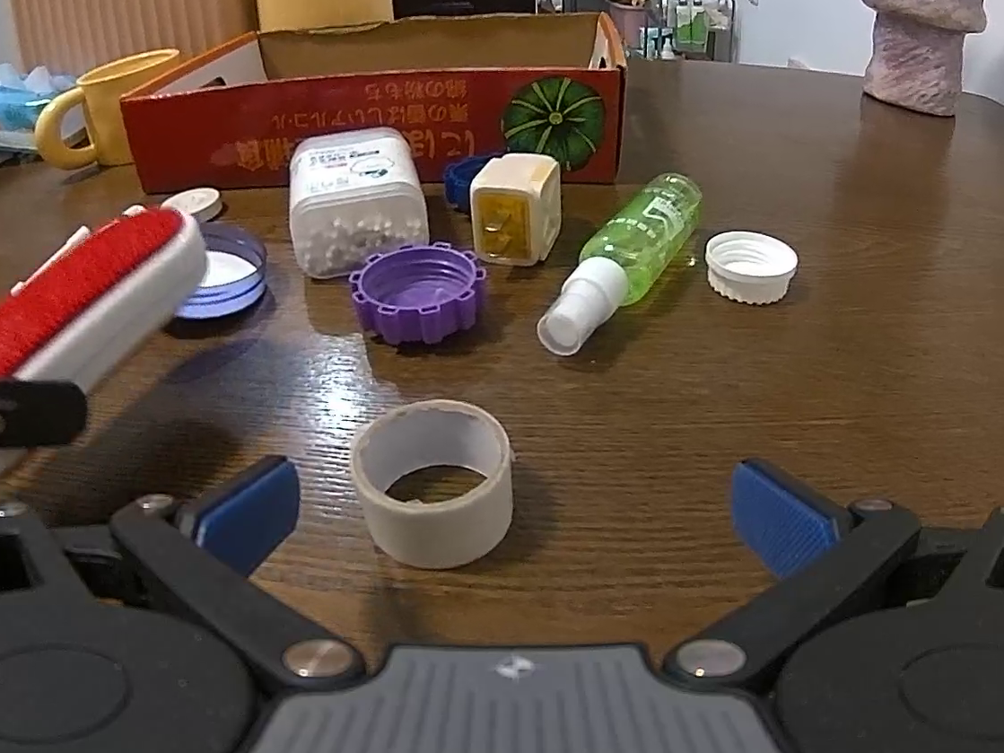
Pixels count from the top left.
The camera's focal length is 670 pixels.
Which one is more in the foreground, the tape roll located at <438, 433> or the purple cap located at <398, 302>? The tape roll is closer.
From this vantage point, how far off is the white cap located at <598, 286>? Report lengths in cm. The white cap located at <598, 286> sits about 25 centimeters away.
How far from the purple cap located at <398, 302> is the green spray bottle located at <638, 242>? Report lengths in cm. Somewhere around 10 centimeters.
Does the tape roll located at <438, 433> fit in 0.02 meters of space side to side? No
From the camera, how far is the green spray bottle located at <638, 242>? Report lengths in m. Close to 0.27 meters.
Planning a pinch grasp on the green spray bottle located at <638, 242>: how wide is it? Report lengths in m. It measures about 0.03 meters.
